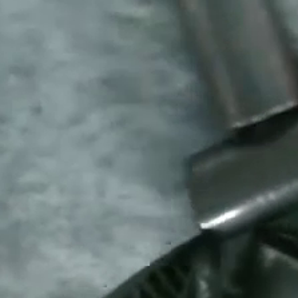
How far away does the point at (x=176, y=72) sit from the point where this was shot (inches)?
4.7
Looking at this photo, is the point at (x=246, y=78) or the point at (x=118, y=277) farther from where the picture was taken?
point at (x=118, y=277)
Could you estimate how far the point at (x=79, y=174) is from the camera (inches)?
5.1
